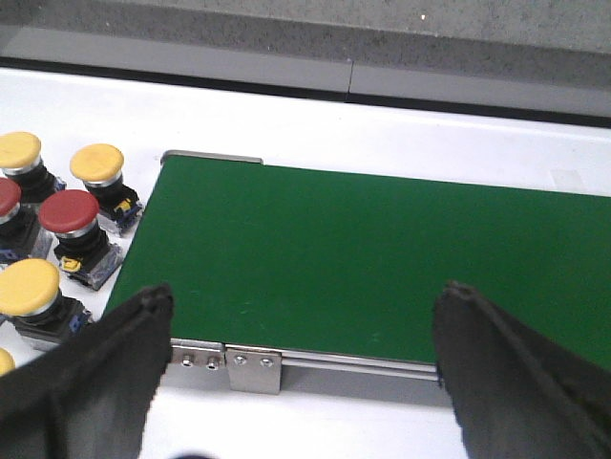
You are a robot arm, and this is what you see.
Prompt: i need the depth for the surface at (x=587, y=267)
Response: 33.0 cm

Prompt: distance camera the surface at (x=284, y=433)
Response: 31.6 cm

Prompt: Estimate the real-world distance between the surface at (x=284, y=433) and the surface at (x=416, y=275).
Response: 13.7 cm

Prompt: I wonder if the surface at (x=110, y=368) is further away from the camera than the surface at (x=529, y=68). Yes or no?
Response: no

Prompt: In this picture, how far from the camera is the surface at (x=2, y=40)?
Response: 50.8 cm

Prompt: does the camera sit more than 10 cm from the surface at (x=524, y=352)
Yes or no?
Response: no

